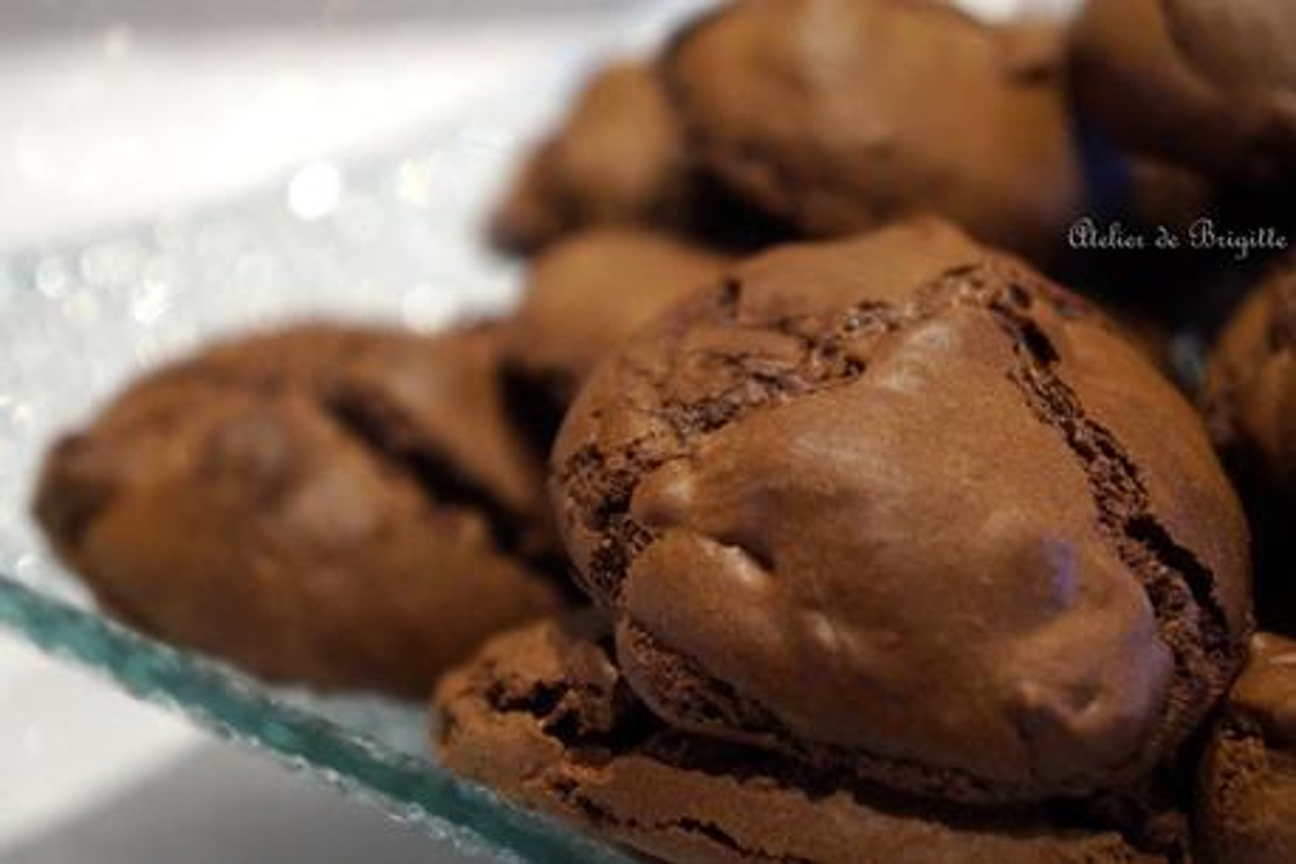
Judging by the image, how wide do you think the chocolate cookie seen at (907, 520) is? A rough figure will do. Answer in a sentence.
The real-world width of the chocolate cookie seen at (907, 520) is close to 52 mm.
